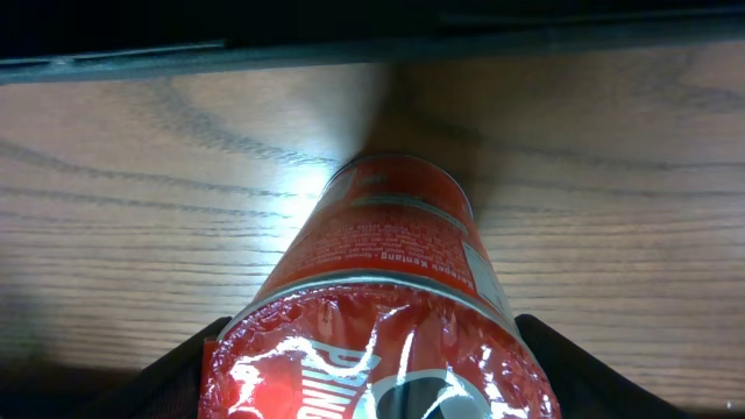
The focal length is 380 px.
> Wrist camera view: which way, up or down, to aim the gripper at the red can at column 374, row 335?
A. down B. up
B
